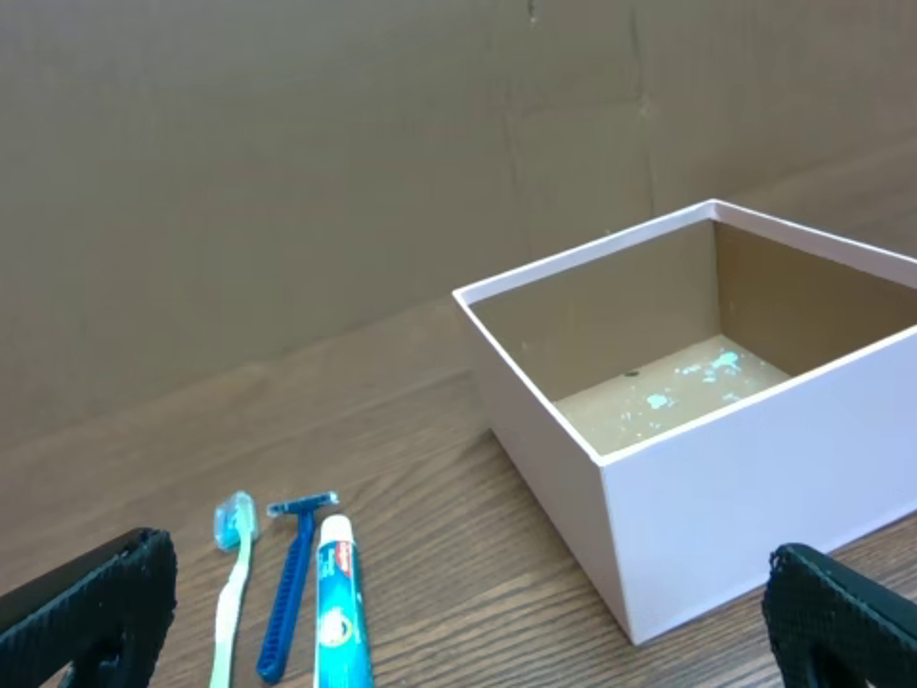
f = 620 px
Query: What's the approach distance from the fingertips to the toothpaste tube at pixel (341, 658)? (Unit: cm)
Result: 11.2cm
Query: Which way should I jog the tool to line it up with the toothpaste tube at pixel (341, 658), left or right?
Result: left
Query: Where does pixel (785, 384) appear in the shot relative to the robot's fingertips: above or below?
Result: above
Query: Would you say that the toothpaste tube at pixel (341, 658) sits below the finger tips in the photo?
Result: yes
